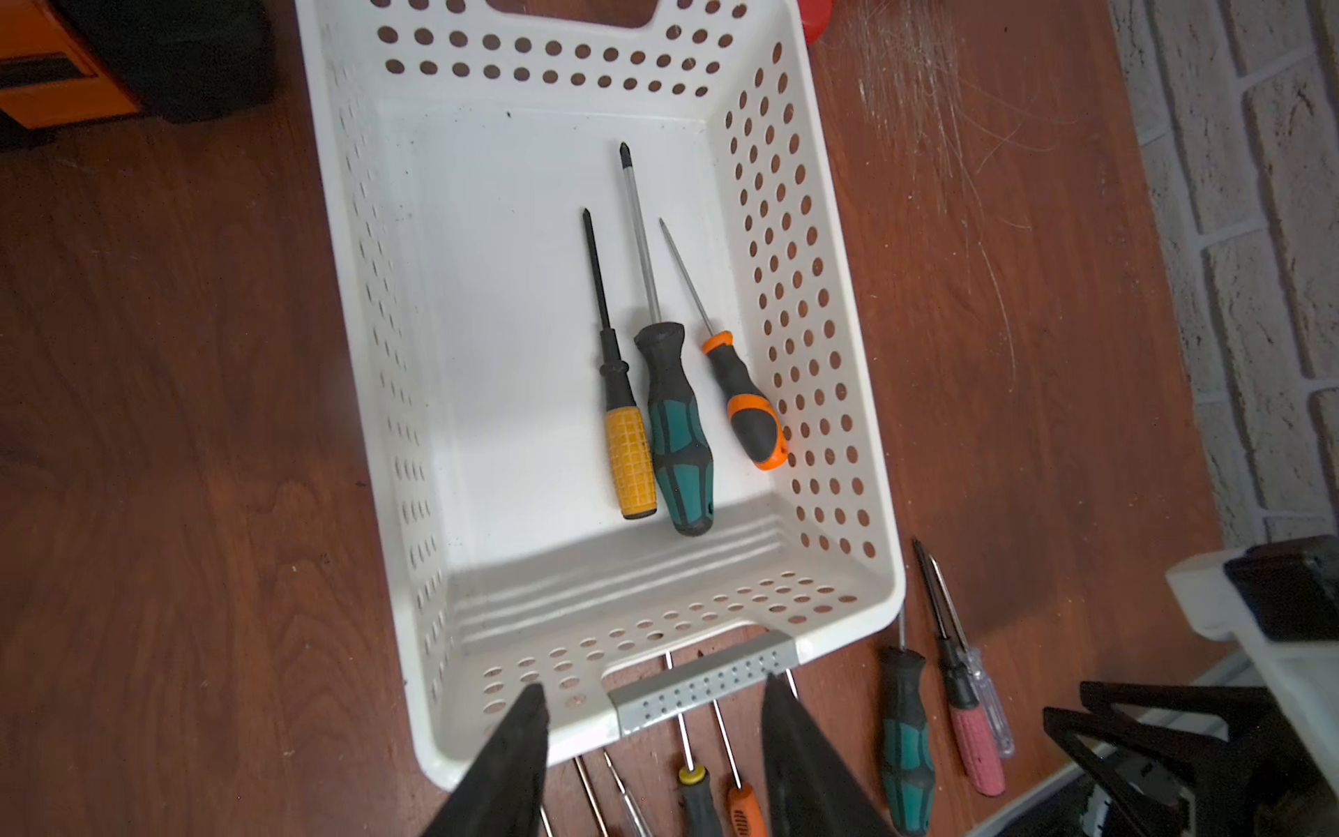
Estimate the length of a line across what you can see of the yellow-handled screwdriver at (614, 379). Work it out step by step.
Real span ≈ 16.3 cm
Opposite edges: (584, 209), (640, 518)
Span in the image = √((640 − 584)² + (518 − 209)²) = 314 px
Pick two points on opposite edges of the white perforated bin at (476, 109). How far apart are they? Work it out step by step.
Real span ≈ 20.8 cm
Opposite edges: (358, 396), (855, 316)
Span in the image = √((855 − 358)² + (396 − 316)²) = 503 px
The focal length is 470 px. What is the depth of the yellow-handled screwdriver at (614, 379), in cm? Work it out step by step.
Depth = focal length × real span ÷ span in the image = 470 × 16.3 ÷ 314 = 24.4 cm
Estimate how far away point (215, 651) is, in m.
0.202
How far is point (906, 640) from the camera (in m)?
0.317
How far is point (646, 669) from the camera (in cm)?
26.0
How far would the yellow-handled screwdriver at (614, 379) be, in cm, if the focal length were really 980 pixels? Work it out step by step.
Depth = focal length × real span ÷ span in the image = 980 × 16.3 ÷ 314 = 50.9 cm
